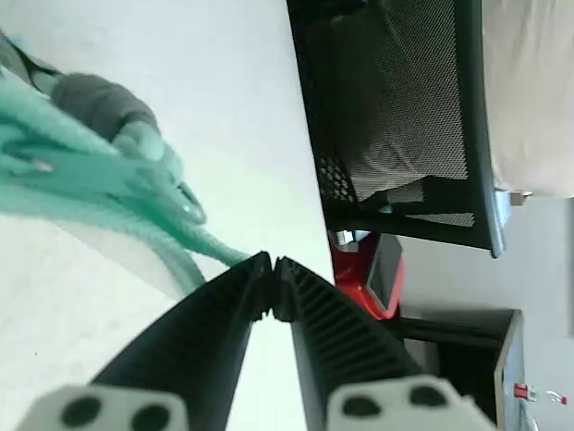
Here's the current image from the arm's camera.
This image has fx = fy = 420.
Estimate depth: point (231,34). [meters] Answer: I'd estimate 0.371 m.
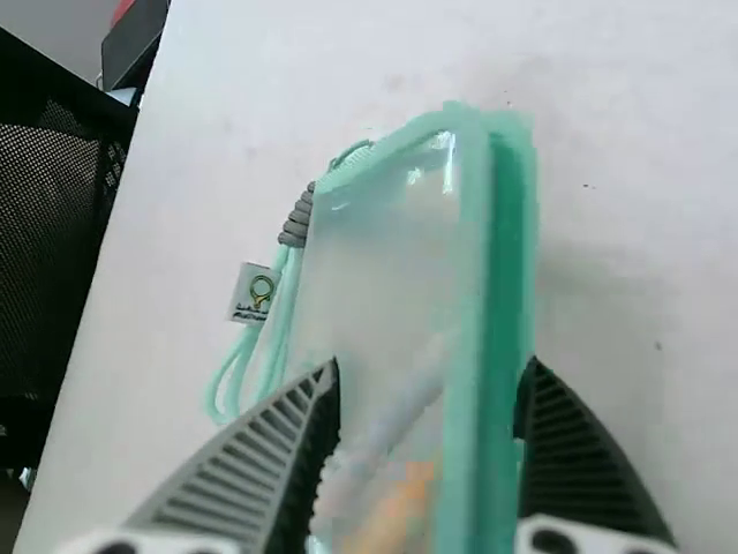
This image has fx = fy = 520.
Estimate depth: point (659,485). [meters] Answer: I'd estimate 0.154 m.
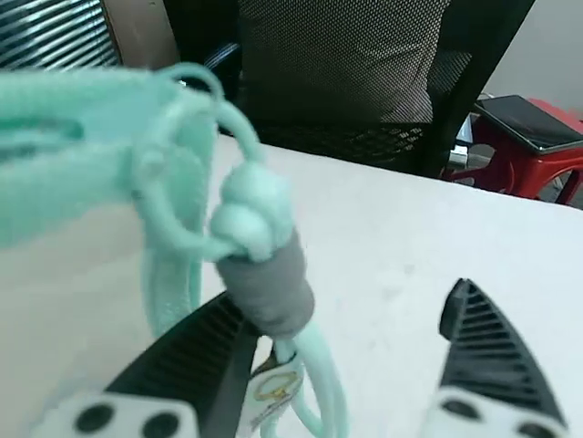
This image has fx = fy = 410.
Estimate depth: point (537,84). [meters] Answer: I'd estimate 1.522 m.
